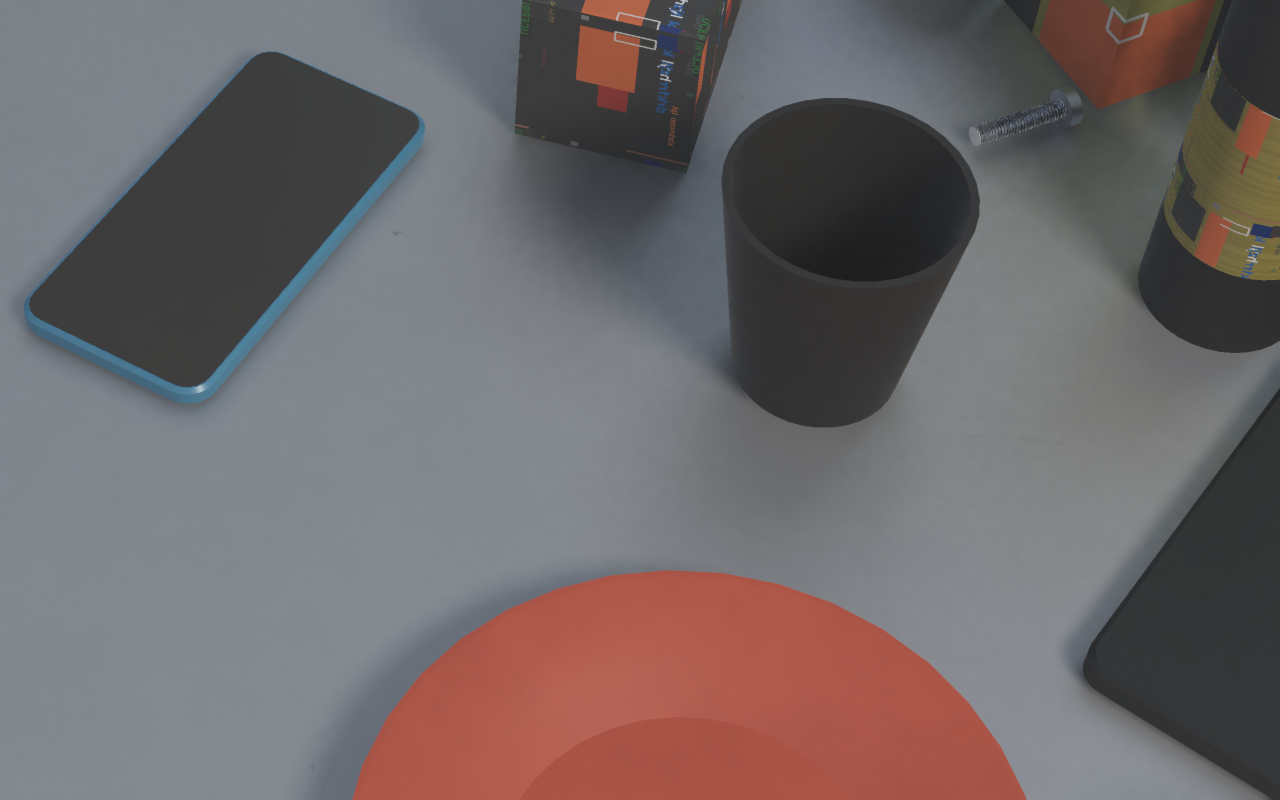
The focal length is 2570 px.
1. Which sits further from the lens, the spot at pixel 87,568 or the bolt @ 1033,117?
bolt @ 1033,117
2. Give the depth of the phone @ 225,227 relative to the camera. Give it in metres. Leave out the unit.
0.916
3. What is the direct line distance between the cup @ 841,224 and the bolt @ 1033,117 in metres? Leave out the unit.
0.122
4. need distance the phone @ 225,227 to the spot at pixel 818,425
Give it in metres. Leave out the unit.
0.222
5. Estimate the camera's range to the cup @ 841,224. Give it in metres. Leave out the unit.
0.900
